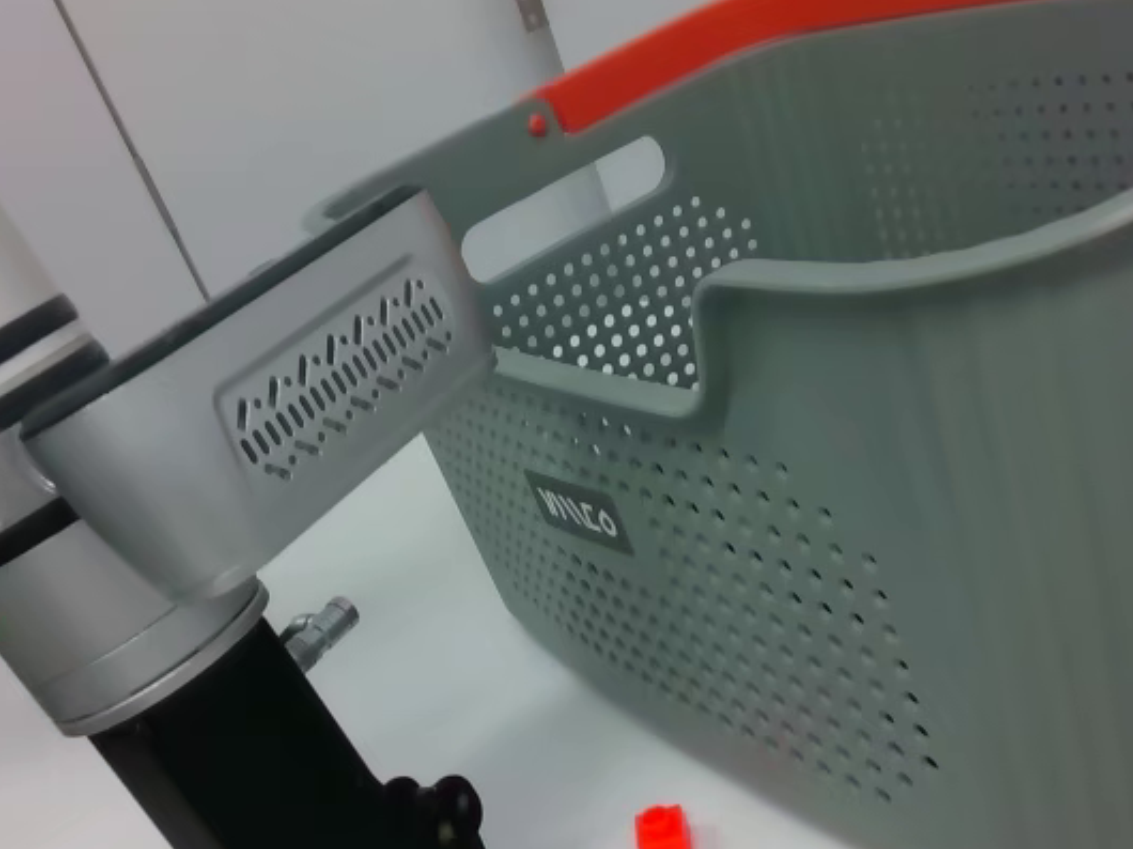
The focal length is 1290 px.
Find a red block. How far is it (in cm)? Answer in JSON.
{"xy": [663, 835], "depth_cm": 40.6}
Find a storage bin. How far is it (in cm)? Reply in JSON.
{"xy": [862, 518], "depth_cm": 28.4}
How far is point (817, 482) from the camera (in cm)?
28.9
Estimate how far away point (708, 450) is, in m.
0.317
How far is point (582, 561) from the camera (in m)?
0.424
